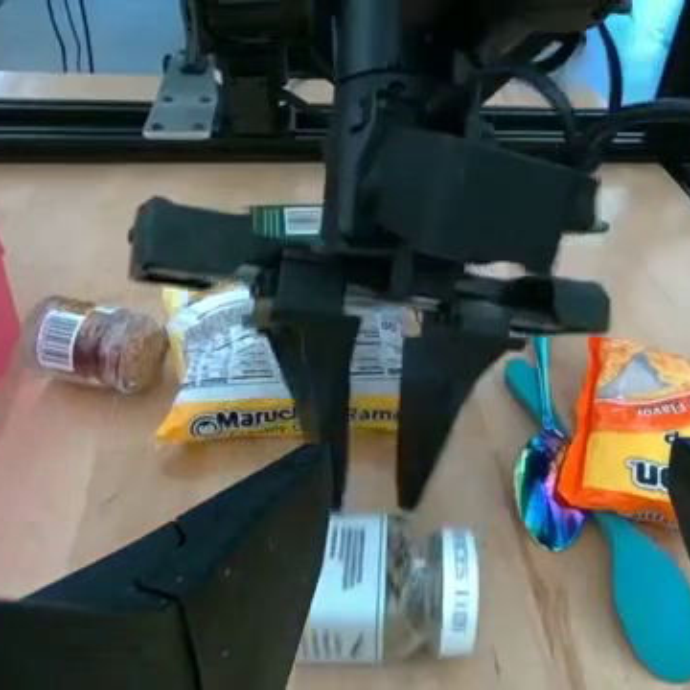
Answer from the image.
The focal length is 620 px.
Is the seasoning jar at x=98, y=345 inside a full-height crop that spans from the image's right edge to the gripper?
no
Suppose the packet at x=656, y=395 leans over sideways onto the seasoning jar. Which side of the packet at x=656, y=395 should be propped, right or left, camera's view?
left
